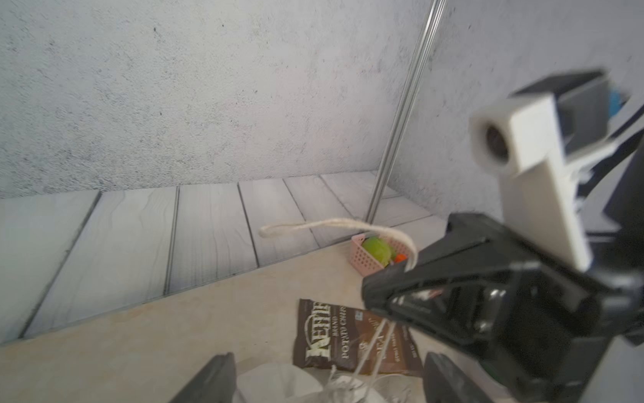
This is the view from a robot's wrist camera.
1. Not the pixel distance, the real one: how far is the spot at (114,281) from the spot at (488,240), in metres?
~0.604 metres
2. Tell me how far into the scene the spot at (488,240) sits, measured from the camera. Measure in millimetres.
~148 millimetres
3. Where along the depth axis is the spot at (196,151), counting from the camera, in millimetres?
~528 millimetres
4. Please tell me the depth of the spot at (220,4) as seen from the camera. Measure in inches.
~17.8 inches
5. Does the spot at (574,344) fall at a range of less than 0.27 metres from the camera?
yes
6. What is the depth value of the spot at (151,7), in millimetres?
~401 millimetres
